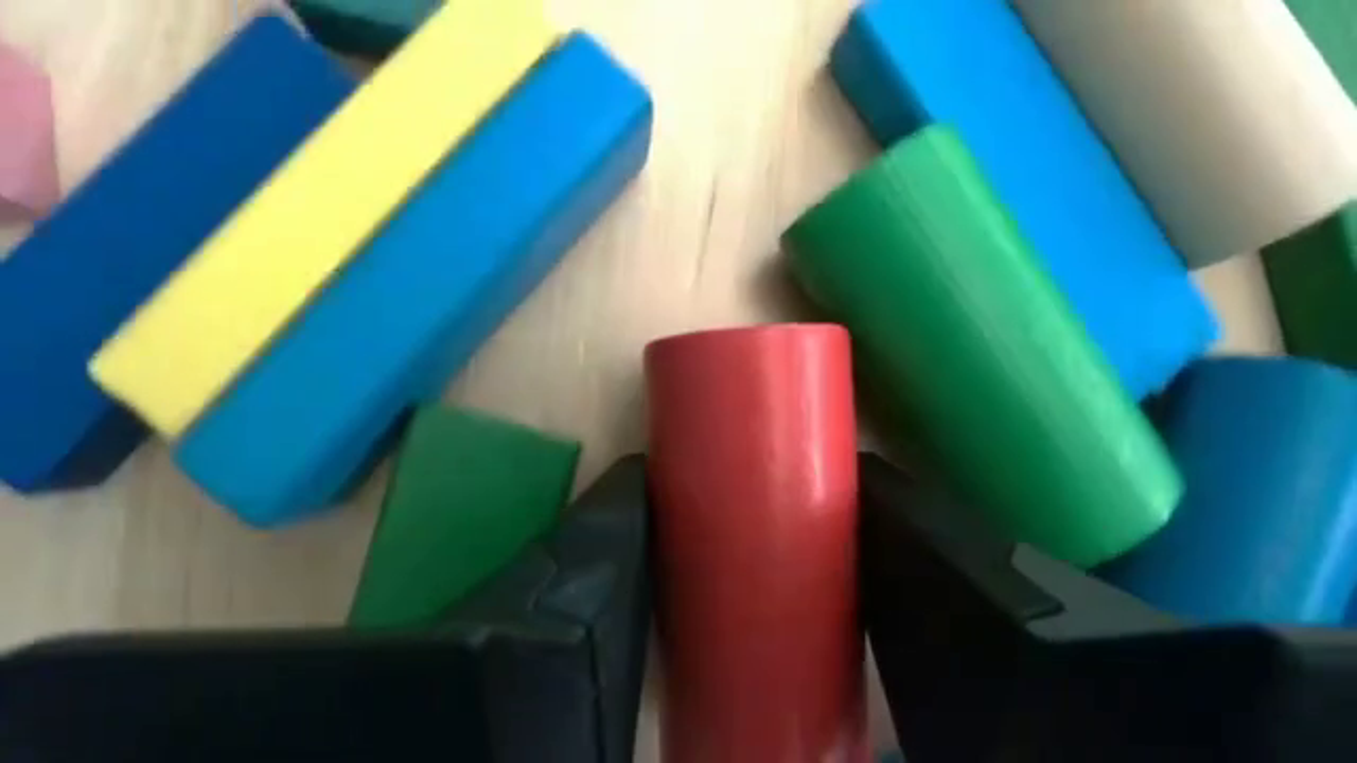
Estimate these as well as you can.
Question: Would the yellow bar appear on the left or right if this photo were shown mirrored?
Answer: Right

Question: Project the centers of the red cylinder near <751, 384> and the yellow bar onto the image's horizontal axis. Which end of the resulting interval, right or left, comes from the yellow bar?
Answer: Left

